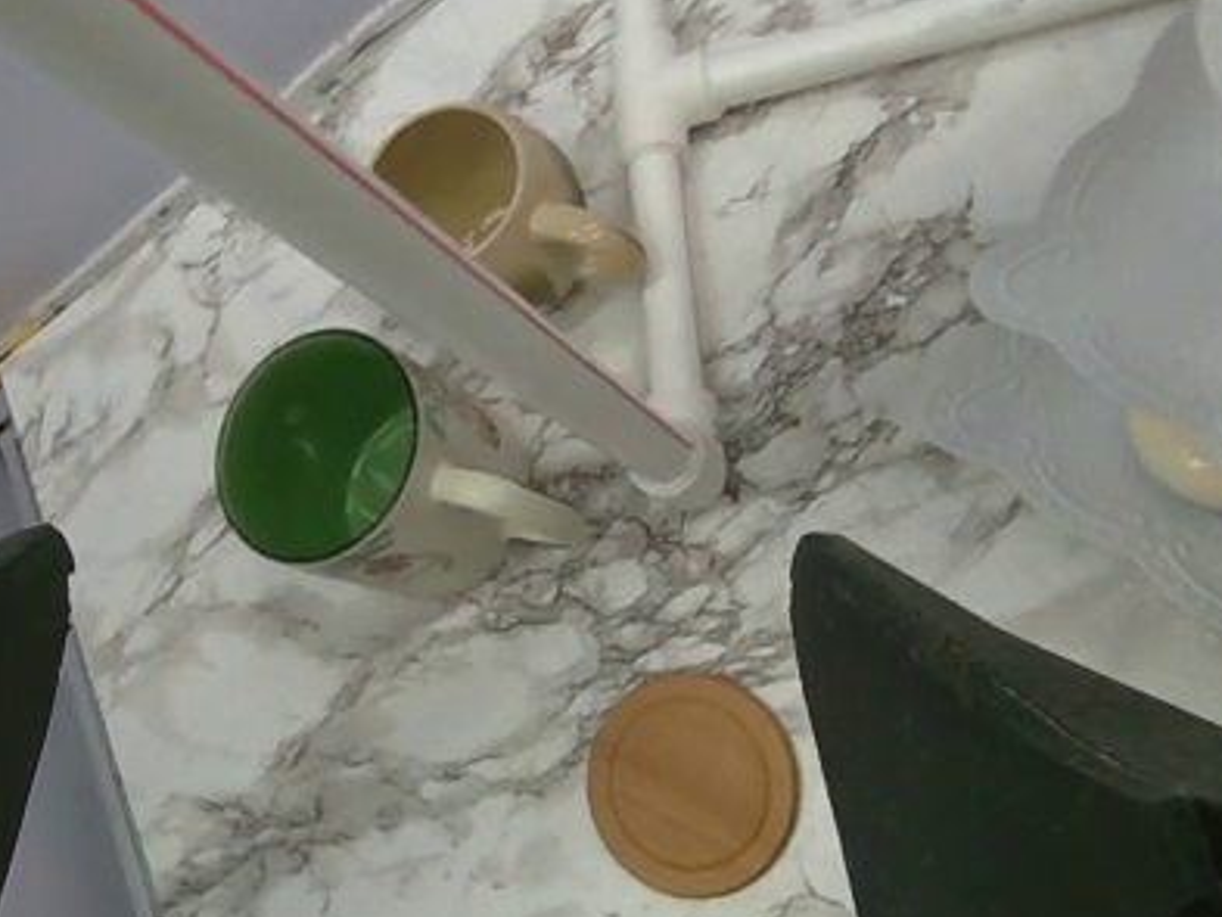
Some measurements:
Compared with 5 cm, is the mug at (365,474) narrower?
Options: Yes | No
No
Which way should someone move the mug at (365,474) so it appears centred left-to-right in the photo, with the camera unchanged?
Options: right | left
right
